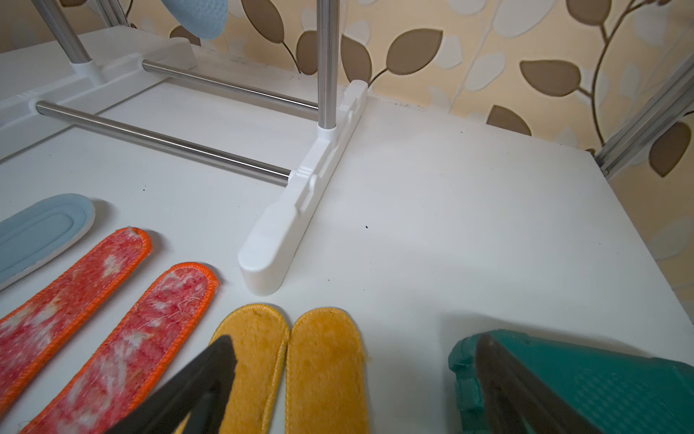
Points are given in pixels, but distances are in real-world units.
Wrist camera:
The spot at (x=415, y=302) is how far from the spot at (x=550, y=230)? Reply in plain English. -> Estimated: 0.224 m.
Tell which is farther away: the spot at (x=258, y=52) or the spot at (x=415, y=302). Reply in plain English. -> The spot at (x=258, y=52) is further.
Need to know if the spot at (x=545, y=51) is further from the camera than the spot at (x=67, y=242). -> yep
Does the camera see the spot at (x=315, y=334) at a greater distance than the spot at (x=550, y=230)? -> nope
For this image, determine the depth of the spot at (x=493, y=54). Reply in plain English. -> Roughly 0.426 m from the viewpoint.
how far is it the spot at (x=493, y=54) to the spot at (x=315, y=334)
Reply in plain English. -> That's roughly 0.501 m.
